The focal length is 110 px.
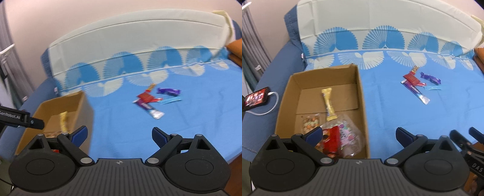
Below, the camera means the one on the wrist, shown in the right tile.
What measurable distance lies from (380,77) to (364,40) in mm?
257

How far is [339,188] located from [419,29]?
2.592 feet

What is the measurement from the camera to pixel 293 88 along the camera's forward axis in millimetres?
402

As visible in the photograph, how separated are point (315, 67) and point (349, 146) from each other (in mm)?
497

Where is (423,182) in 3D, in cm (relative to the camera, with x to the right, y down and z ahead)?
(3.1, 4.0, 3.8)

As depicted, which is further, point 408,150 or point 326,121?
point 326,121

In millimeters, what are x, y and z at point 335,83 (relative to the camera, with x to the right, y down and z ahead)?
(-104, -76, 468)

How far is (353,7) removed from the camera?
0.438 meters

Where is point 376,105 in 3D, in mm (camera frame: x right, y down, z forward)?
(67, 18, 450)

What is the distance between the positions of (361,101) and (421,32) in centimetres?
61.8

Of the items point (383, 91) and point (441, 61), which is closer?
point (383, 91)

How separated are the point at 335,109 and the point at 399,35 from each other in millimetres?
565

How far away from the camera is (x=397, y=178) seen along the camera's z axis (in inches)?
1.75

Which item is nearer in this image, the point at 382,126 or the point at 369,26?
the point at 382,126

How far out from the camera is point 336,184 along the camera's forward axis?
0.041m

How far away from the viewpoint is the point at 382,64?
578mm

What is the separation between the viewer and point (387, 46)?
619mm

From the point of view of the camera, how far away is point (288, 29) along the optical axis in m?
0.448

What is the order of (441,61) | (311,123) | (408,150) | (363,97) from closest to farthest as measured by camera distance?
(408,150)
(363,97)
(311,123)
(441,61)

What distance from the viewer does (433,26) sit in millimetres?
500

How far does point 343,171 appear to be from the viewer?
0.051m

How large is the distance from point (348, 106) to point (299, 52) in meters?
0.435

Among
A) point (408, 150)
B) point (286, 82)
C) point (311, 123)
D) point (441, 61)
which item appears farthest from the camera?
point (441, 61)
